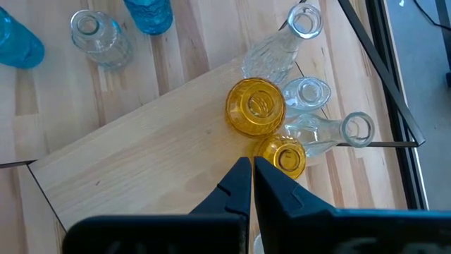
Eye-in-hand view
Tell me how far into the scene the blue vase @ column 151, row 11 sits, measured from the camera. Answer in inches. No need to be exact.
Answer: 12 in
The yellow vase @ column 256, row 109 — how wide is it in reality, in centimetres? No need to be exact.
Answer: 7 cm
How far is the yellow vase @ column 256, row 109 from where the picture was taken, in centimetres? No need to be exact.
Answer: 25 cm
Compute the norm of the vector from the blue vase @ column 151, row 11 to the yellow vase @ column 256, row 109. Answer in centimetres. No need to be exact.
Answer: 21 cm
